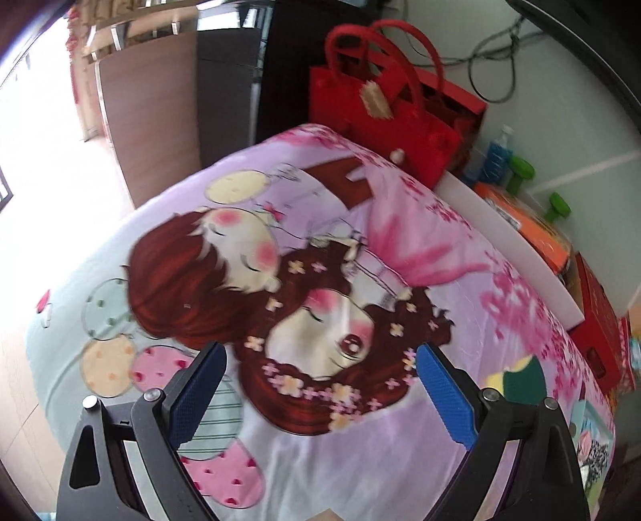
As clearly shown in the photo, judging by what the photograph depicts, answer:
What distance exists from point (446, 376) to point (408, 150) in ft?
1.304

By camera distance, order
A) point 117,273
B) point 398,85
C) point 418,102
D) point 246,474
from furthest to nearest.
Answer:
1. point 398,85
2. point 418,102
3. point 117,273
4. point 246,474

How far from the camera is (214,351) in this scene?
9.7cm

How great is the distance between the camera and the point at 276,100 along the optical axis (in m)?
0.413

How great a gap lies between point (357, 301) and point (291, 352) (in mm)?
77

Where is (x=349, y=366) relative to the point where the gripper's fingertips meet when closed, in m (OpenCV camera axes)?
(0.025, 0.039, 0.061)

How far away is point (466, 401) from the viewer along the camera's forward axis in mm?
64

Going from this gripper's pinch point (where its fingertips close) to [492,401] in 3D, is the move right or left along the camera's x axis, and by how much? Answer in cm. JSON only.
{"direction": "right", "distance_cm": 5.9}

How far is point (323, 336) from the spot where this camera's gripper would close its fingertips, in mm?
72

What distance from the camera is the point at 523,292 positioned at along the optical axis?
0.956ft

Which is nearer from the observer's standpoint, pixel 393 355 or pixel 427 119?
pixel 393 355

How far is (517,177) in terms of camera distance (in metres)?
0.430

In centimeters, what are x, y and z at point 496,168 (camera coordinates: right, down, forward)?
(44.7, -27.3, 46.1)

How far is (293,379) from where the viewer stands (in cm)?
17.8

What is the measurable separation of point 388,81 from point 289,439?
0.452 m

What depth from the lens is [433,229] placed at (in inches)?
12.17

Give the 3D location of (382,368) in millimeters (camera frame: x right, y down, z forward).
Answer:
(54, 79, 195)

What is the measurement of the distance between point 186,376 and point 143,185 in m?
0.869

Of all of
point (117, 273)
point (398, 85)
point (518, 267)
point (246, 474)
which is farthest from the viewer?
point (518, 267)

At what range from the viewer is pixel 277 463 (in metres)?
0.140

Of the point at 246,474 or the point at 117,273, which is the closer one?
the point at 246,474

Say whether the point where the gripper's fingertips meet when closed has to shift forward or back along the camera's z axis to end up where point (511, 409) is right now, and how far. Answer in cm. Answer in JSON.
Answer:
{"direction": "back", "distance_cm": 7.8}

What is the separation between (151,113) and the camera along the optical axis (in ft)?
1.567

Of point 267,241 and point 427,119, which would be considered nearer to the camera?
point 267,241

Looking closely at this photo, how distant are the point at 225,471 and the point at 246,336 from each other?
0.113 metres

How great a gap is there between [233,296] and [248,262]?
0.034 meters

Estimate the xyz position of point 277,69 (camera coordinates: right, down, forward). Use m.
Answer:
(-0.081, -0.398, 0.345)
